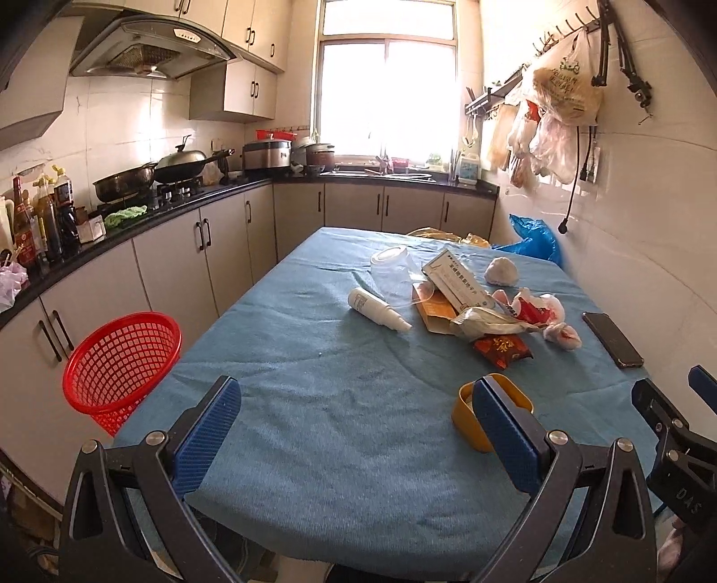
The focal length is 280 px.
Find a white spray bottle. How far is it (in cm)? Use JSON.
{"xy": [377, 310], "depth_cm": 35.9}
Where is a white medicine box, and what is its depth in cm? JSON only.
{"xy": [457, 280], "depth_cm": 37.6}
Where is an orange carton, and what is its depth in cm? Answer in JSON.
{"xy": [437, 314], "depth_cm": 35.0}
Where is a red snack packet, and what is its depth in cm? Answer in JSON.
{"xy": [501, 347], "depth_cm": 28.9}
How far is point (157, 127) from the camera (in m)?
1.06
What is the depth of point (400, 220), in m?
1.67
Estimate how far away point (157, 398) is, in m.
0.22
